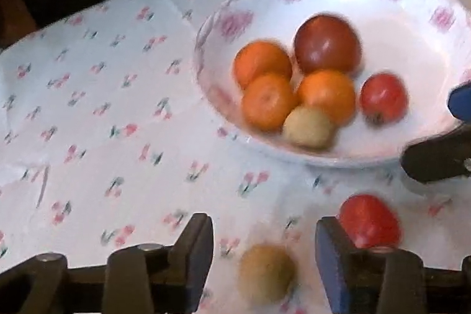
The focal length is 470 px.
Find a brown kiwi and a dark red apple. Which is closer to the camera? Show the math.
Brown kiwi: at (308, 128), depth: about 23.1 cm
Dark red apple: at (326, 44), depth: about 26.4 cm
Depths: 23.1 < 26.4
Closer to the camera: brown kiwi
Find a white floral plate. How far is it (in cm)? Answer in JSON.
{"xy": [446, 35], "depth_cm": 28.8}
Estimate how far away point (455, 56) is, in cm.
27.7
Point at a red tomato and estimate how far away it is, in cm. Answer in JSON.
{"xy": [370, 221], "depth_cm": 20.2}
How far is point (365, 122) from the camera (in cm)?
26.4
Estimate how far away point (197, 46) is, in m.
0.28
